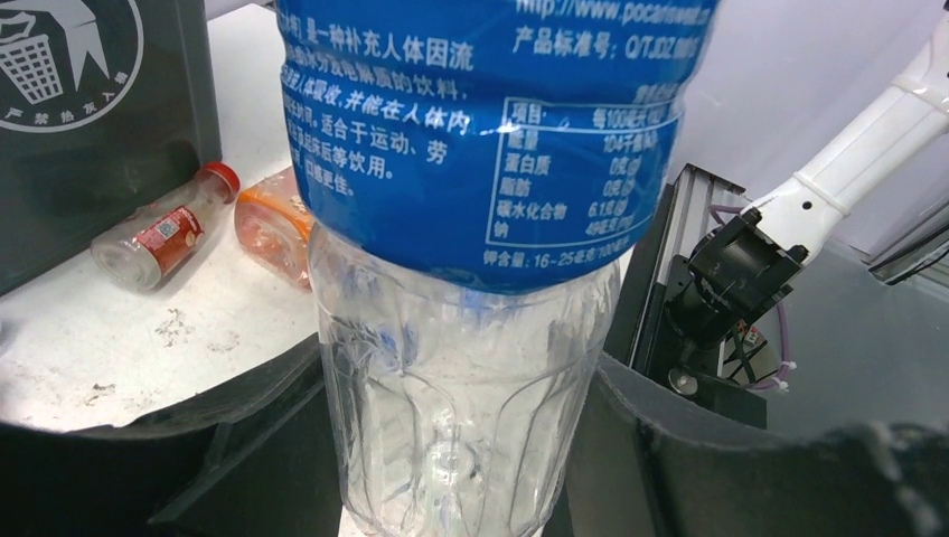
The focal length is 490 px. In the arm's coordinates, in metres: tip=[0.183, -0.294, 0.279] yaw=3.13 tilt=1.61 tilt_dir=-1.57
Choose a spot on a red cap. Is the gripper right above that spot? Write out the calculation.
Red cap: pixel (218, 168)
Where the gripper would land: below the picture
Offset right in the picture ≈ -0.214 m
Offset up in the picture ≈ 0.311 m
Picture right, in the arm's axes = (cos(yaw), sin(yaw)) = (cos(3.13), sin(3.13)) = (-1.000, 0.012)
Picture up, in the arm's axes = (-sin(yaw), cos(yaw)) = (-0.012, -1.000)
Move = offset right × picture right + offset up × picture up = -0.214 × (-1.000, 0.012) + 0.311 × (-0.012, -1.000) = (0.210, -0.314) m
Target = tip + move = (0.183, -0.294) + (0.210, -0.314) = (0.393, -0.608) m
Distance to move = √(0.210² + (-0.314)²) = 0.378 m
Lined up (within 0.02 m)? 0.378 ≥ 0.02, so no
